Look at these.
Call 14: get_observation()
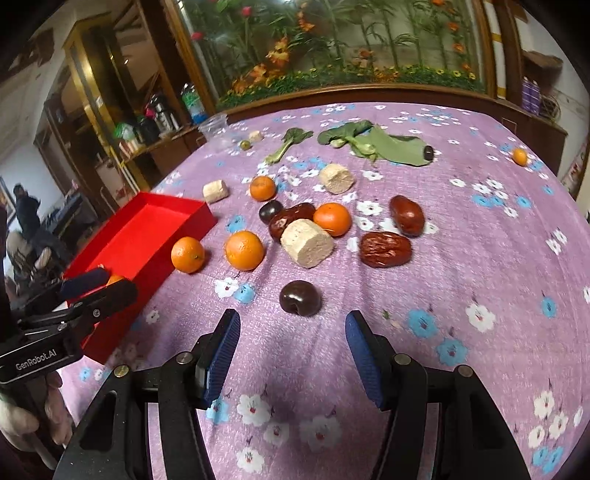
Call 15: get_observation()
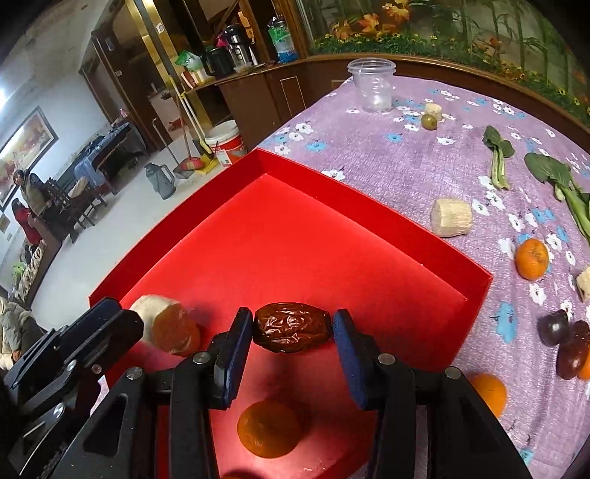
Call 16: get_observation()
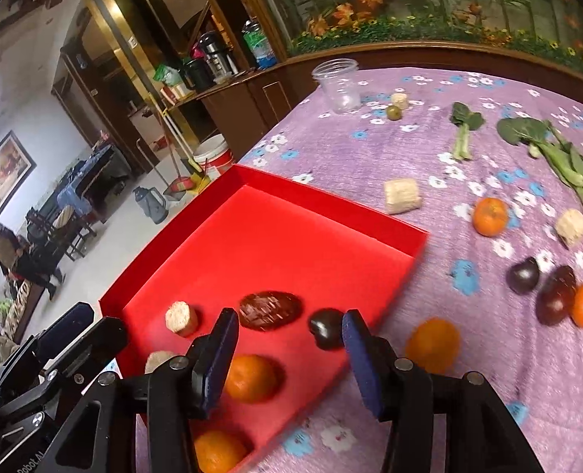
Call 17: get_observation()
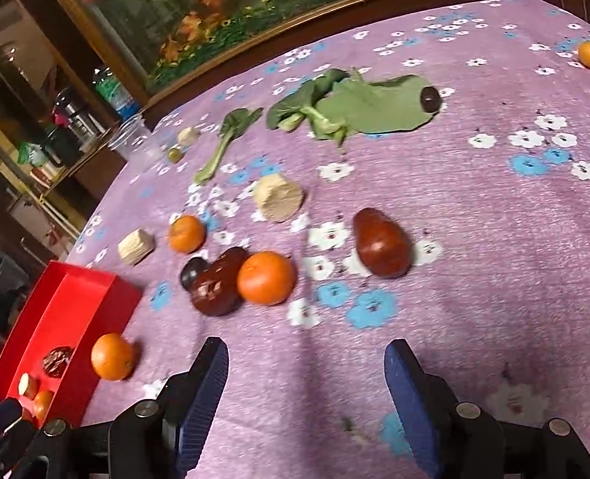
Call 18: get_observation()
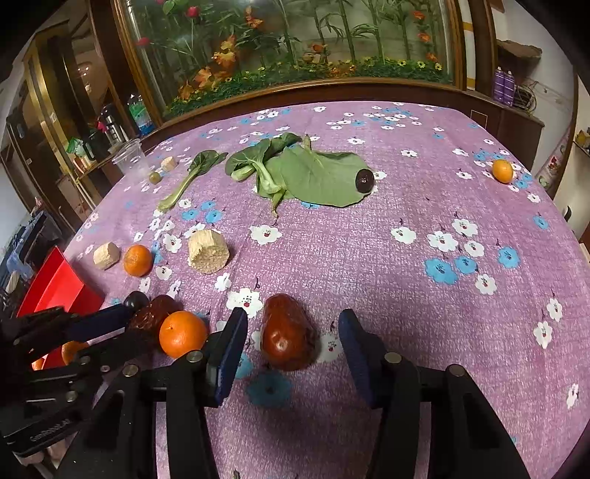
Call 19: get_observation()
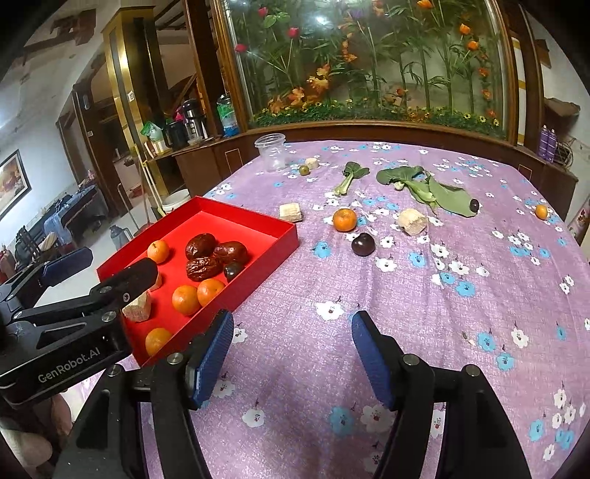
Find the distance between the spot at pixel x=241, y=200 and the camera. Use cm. 44.4 cm
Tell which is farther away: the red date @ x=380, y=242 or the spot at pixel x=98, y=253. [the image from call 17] The spot at pixel x=98, y=253
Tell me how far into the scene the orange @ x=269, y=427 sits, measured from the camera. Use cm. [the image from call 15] 8.5 cm
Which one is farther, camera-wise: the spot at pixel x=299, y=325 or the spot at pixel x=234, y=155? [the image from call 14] The spot at pixel x=234, y=155
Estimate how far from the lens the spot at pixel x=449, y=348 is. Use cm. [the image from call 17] 13.3 cm
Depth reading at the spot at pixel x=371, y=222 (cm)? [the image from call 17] 17.1 cm
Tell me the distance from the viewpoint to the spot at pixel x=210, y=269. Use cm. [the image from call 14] 22.1 cm
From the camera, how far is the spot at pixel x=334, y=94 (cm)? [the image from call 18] 90.7 cm
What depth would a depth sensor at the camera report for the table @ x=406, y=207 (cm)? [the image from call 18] 18.8 cm
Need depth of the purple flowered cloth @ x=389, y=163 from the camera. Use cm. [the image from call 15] 22.9 cm
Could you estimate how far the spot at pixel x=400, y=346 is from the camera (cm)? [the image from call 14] 12.7 cm
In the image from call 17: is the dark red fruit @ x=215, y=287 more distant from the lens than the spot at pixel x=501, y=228 Yes
